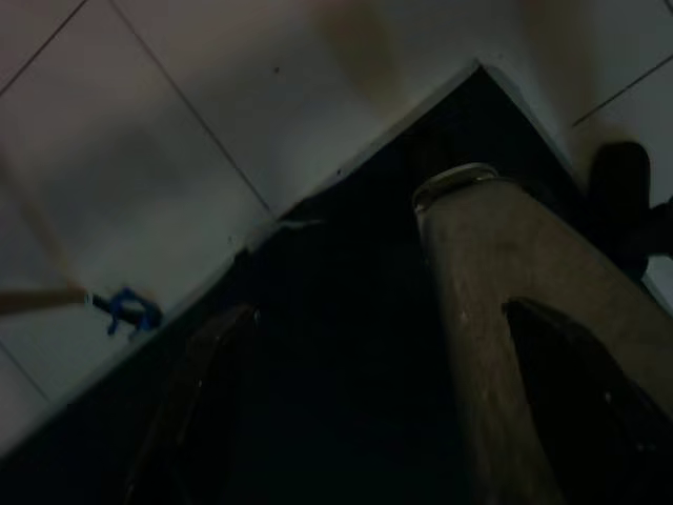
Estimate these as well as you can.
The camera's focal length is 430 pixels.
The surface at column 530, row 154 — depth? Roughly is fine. Around 56cm
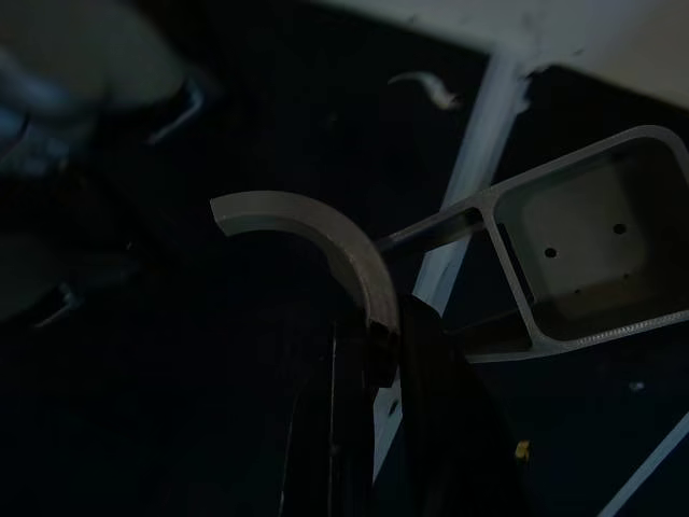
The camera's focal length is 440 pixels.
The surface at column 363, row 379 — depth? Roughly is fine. Around 8cm
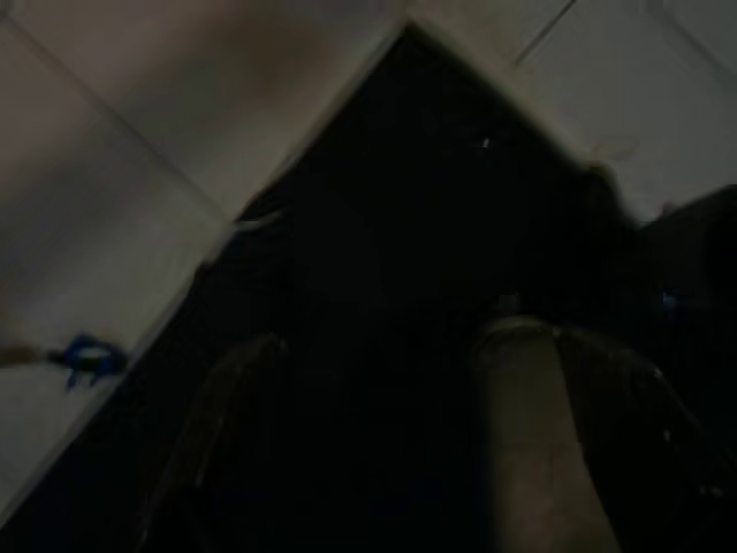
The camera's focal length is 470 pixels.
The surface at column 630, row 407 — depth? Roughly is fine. Around 8cm
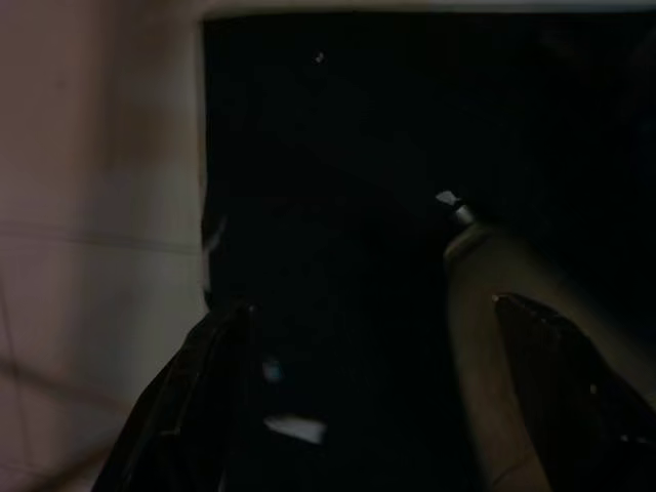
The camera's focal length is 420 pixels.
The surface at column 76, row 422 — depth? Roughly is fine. Around 80cm
